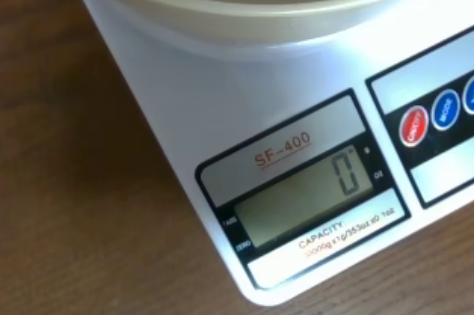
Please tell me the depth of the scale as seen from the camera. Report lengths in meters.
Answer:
0.189 m.
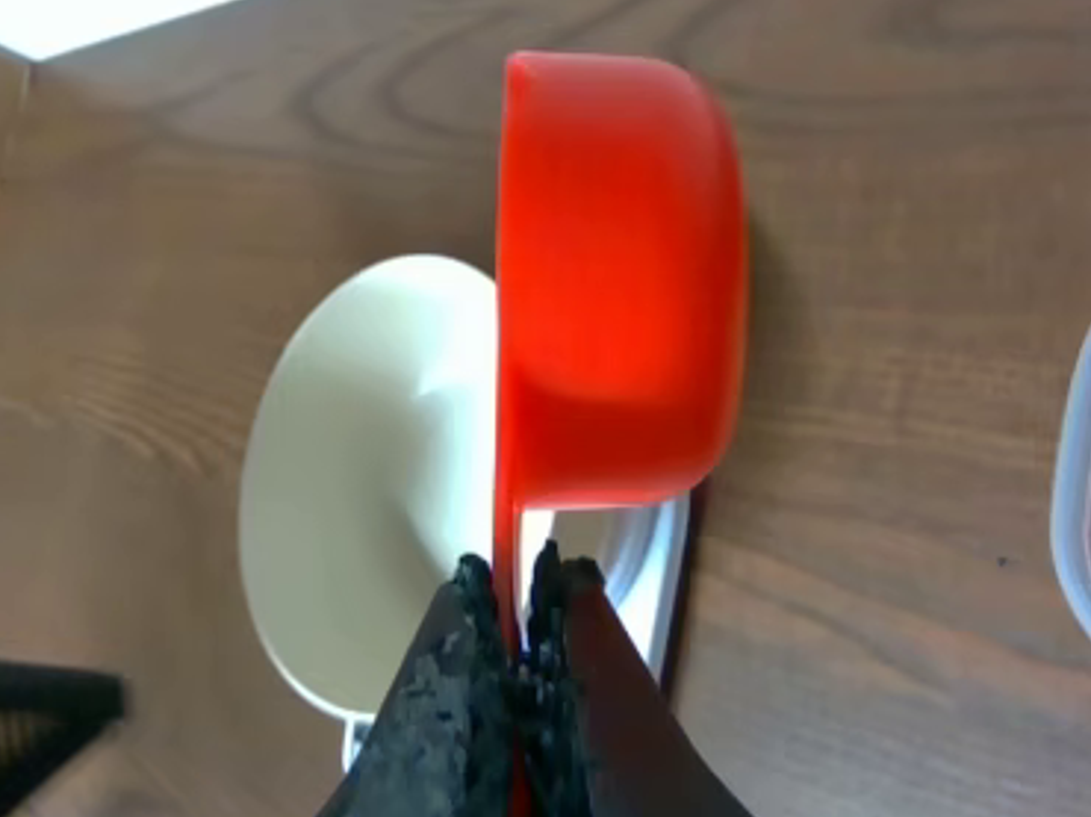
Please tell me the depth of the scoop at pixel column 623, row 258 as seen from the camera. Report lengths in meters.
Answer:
0.092 m.
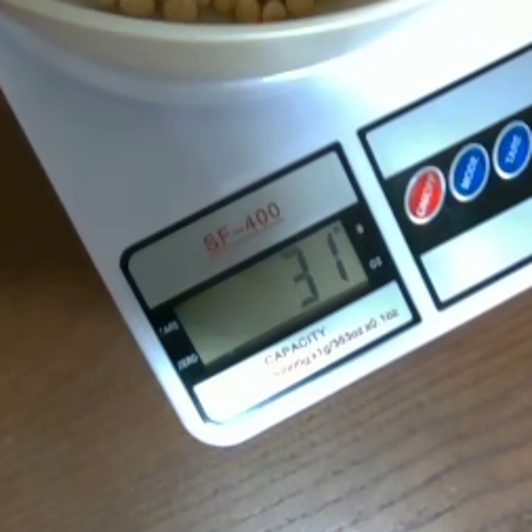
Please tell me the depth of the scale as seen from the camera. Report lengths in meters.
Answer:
0.189 m.
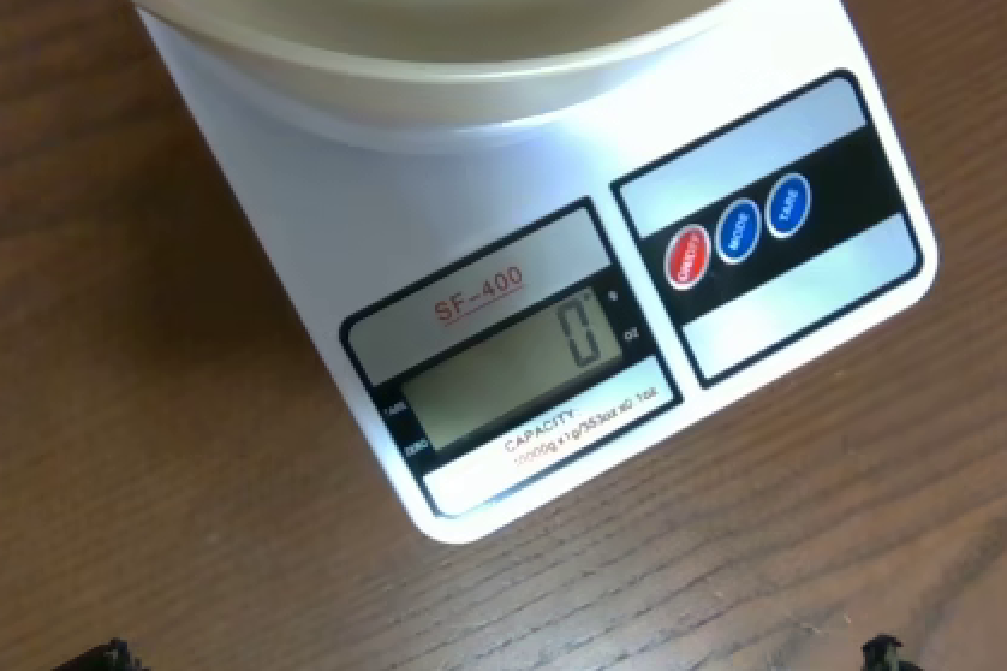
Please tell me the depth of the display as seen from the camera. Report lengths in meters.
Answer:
0.191 m.
